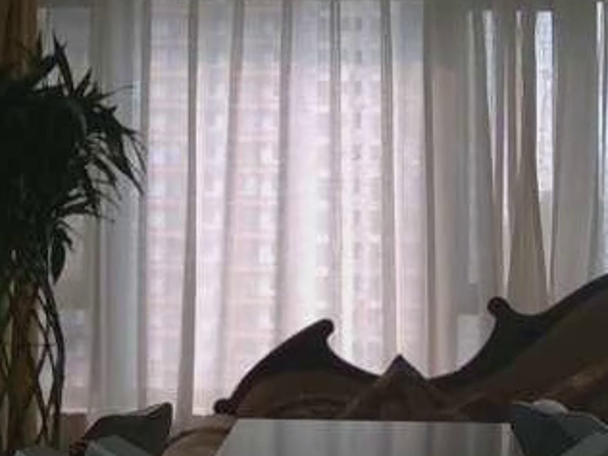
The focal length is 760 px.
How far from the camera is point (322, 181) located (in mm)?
3009

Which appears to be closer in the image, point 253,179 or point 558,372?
point 558,372

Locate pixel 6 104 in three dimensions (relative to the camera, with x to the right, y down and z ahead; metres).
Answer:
(-0.840, -0.348, 2.132)

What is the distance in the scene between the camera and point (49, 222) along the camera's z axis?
7.548 ft

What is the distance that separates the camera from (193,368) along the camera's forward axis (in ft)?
9.746

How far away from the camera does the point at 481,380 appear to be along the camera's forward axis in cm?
236.0

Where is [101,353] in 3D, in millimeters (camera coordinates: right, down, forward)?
(-807, 497, 2989)

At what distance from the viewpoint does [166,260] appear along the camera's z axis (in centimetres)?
300.0

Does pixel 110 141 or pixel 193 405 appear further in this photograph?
pixel 193 405

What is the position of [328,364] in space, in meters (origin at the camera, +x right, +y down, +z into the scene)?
(0.074, 0.427, 2.358)

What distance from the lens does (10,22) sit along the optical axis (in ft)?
9.526

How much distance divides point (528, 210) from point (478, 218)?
197 millimetres

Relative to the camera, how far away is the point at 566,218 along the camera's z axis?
3.009 metres

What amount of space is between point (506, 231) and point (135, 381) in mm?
1586

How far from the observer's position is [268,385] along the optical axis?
232.5 centimetres

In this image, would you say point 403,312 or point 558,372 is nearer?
point 558,372

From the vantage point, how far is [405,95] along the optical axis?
9.919 feet

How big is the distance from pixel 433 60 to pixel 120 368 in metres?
1.749

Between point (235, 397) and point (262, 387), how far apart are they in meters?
0.098

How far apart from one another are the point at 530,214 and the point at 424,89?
64.8cm

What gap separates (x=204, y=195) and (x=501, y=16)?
1383 mm
